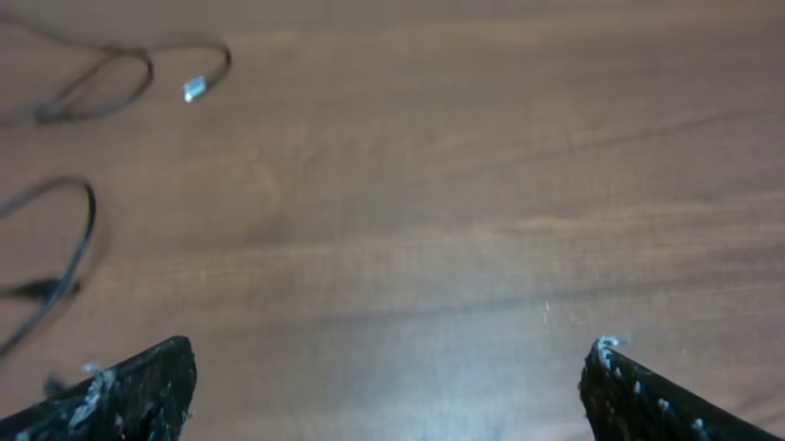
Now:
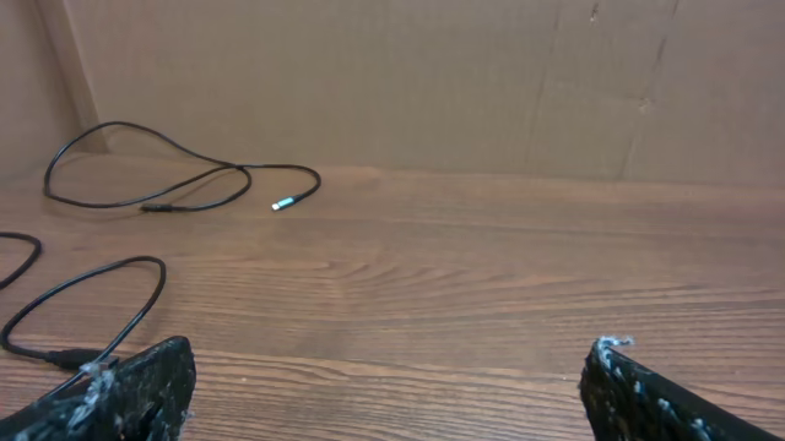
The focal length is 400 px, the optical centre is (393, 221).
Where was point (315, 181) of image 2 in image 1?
[224, 58]
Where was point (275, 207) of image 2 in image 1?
[188, 99]
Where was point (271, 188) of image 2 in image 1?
[177, 72]
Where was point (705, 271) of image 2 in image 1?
[613, 108]
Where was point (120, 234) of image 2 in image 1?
[23, 154]
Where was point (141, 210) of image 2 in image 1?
[38, 122]
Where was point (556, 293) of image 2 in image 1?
[478, 150]
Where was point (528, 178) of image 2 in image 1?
[453, 23]
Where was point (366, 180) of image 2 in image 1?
[282, 48]
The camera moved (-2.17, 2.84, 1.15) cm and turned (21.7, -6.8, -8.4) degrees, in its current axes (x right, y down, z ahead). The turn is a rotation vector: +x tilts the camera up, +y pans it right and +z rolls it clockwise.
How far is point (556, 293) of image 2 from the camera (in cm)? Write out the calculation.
In image 1: (478, 150)
Lens distortion: small
Without the rotation = (478, 150) rotated by (-21.7, 6.8, 8.4) degrees = (529, 321)
Parallax in y = 321 - 293 = 28 px
Pixels from centre = 321 - 221 = 100 px
Depth = (focal length × move down - pixels from centre × move ahead) / parallax = (400 × 2.84 - 100 × 1.15) / 28 = (1136 - 115) / 28 = 1021 / 28 = 36.5 cm
